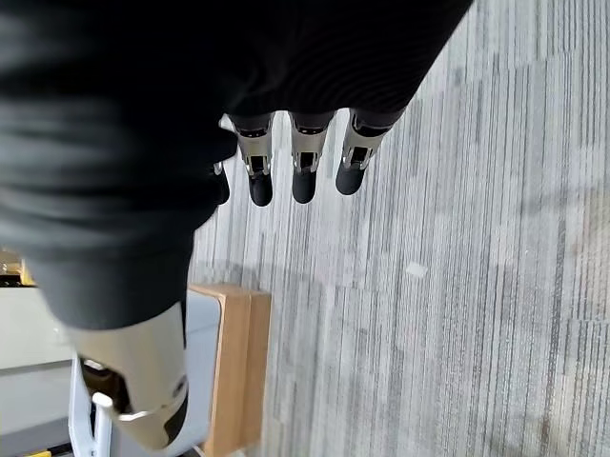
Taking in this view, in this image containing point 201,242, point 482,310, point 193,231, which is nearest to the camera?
point 193,231

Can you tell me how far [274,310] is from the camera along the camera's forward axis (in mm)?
863

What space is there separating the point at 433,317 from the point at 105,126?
24.24 inches

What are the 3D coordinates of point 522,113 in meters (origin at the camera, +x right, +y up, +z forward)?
(0.358, 0.200, 0.464)

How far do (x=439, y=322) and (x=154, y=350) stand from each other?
0.591 meters

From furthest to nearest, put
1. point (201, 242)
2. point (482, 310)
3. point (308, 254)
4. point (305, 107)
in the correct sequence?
point (201, 242)
point (308, 254)
point (482, 310)
point (305, 107)

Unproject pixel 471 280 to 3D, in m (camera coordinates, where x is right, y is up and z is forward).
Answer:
(0.310, -0.064, 0.518)

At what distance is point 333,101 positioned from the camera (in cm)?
8.2

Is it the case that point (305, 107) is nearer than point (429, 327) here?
Yes

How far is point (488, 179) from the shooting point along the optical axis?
1.634ft

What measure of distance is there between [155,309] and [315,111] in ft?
0.220

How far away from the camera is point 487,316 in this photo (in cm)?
50.3

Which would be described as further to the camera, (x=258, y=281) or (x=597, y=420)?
(x=258, y=281)

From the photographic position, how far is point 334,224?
0.717 meters

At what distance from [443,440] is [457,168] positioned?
19.45 inches

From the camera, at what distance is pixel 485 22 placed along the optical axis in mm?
493

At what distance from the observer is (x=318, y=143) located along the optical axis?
0.139m

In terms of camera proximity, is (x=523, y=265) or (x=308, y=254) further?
(x=308, y=254)

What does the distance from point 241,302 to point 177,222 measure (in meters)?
0.799

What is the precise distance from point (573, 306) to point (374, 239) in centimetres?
32.7

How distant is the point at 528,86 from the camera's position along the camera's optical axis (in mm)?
459

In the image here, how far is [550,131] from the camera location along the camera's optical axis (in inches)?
17.43

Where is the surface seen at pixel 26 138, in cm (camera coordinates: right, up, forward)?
(-3.8, 1.5, 4.4)
